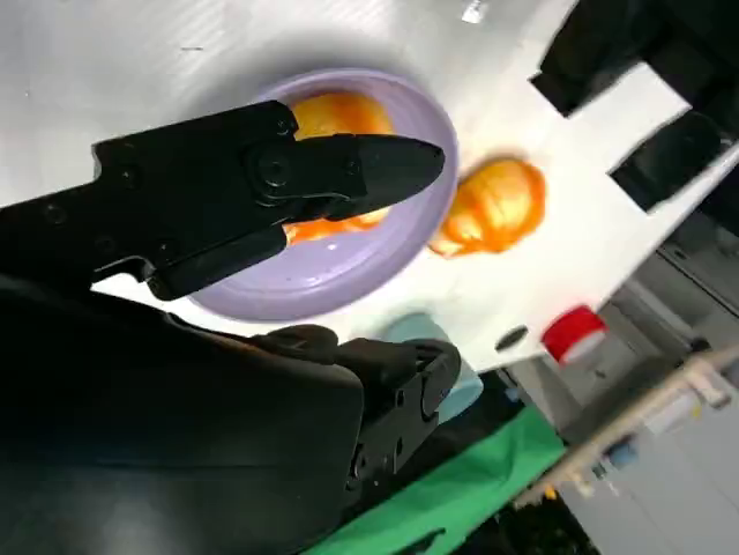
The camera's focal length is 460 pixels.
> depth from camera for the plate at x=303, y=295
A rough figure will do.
Approximately 0.35 meters.
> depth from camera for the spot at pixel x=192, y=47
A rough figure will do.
Approximately 0.20 meters.
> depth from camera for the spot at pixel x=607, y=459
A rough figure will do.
Approximately 2.23 meters.
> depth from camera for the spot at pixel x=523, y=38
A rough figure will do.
Approximately 0.29 meters.
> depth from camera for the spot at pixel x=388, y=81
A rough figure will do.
Approximately 0.23 meters.
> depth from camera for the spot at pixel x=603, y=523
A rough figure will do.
Approximately 2.30 meters.
